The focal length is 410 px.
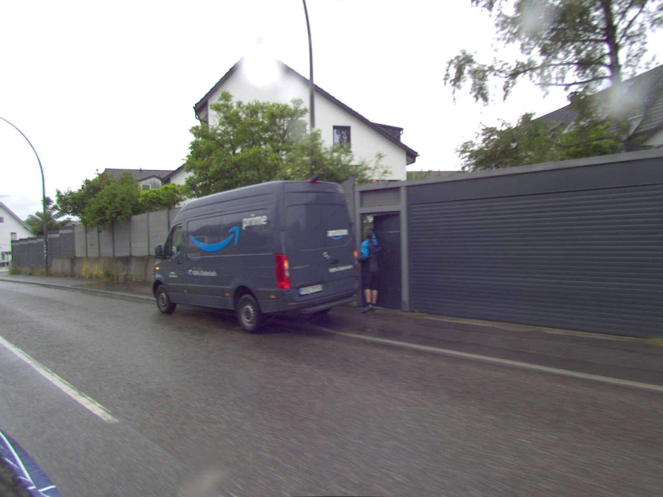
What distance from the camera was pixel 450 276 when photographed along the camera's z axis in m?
8.03

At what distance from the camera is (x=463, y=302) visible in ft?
25.9

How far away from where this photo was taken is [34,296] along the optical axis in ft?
52.2

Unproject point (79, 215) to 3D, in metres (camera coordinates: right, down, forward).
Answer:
(-13.51, -1.74, 22.49)

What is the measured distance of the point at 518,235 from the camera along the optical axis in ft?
23.4

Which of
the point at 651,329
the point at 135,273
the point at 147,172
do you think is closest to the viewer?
the point at 651,329

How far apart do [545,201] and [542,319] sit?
1.91m

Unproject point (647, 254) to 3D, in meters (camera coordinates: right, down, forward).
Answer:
(4.62, 0.09, 5.94)

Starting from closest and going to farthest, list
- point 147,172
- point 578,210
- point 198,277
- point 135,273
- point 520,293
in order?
point 578,210, point 520,293, point 198,277, point 135,273, point 147,172

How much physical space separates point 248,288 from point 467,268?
418 cm

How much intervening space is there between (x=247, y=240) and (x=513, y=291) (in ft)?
15.7

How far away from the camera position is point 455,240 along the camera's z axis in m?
7.95

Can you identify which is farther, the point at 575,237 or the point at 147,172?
the point at 147,172

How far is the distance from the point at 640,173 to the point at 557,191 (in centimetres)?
111

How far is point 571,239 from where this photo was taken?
660 cm

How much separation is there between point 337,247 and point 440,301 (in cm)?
236

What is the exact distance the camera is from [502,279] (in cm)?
736

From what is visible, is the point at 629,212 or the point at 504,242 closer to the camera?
the point at 629,212

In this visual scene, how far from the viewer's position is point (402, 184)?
341 inches

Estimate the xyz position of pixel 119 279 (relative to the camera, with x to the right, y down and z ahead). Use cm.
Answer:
(-979, 138, 1935)

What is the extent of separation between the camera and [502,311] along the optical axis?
24.2 feet

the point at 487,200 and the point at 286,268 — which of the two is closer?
the point at 286,268

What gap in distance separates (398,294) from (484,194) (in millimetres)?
2758
